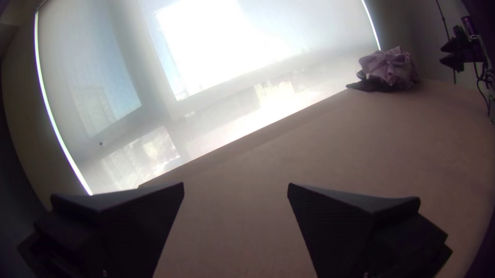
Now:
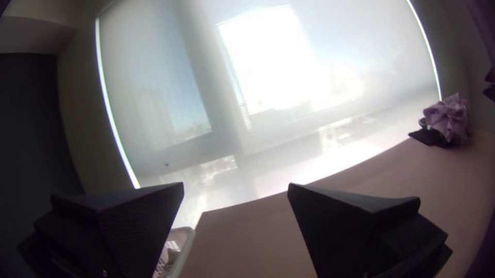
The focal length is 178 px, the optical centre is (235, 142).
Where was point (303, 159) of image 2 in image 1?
[234, 117]
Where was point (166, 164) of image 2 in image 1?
[100, 144]
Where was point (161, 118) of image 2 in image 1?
[91, 98]
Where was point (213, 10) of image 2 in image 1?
out of view
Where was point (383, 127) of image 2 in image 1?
[318, 80]
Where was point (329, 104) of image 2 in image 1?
[255, 59]
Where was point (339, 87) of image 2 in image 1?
[265, 43]
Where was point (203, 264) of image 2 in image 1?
hidden
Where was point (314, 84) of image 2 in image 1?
[237, 42]
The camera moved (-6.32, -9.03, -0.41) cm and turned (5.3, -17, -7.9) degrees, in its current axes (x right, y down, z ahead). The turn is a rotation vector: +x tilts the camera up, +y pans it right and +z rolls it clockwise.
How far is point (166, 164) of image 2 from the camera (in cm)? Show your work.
Same point in image 1: (100, 144)
Lens distortion: too large to triangulate
Depth ~ 73.8 cm
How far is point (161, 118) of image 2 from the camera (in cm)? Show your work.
Same point in image 1: (91, 98)
Lens distortion: too large to triangulate
Depth ~ 70.2 cm
